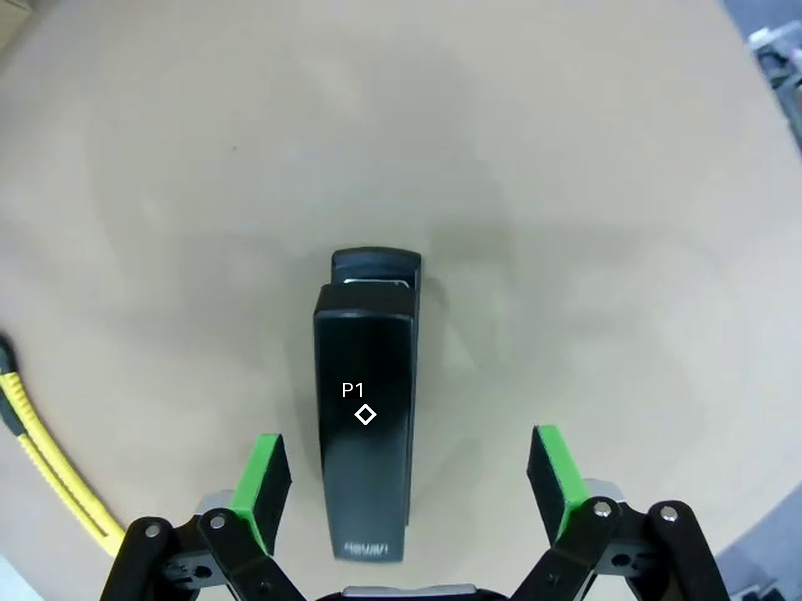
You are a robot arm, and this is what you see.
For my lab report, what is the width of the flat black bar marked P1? ~1.1 inches
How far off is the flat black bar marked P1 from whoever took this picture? ~4.9 inches
